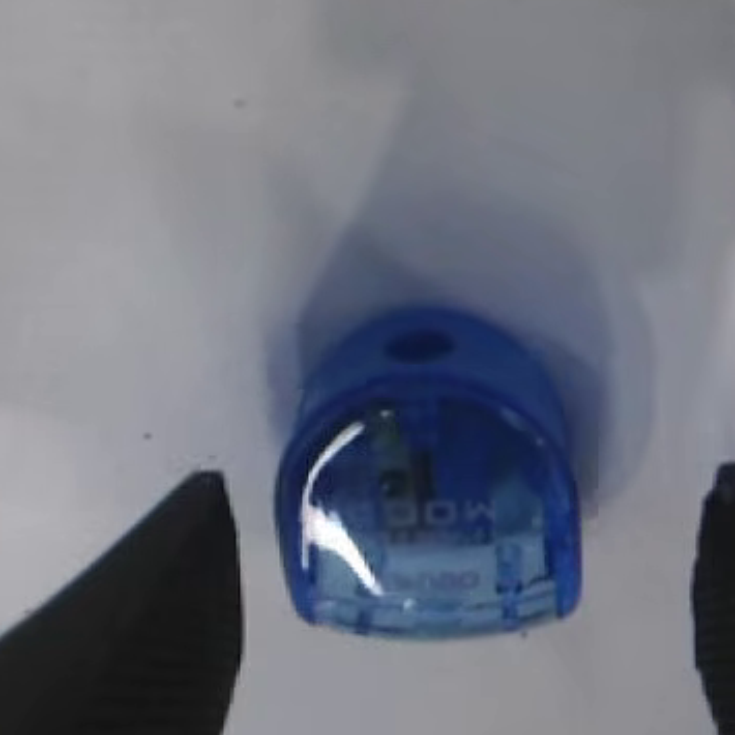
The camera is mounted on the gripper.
For my lab report, what is the width of the sharpener at <429, 502> (cm)? Answer: approx. 3.5 cm
